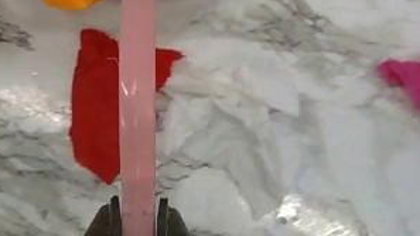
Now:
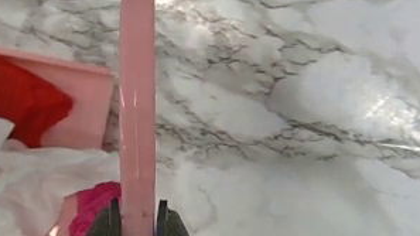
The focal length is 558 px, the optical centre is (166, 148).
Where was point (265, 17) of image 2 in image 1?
hidden
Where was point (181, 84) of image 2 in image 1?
[72, 203]
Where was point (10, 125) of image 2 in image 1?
moved
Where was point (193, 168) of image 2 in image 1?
out of view
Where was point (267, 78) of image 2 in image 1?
hidden
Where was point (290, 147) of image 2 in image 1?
out of view
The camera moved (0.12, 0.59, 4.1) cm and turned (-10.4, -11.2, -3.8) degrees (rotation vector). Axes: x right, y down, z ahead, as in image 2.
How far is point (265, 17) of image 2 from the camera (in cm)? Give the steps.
Same point in image 1: hidden, so can't triangulate
Estimated depth ≈ 33.5 cm
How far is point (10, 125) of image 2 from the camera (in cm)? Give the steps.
Same point in image 1: it moved, so can't triangulate
Estimated depth ≈ 35.6 cm
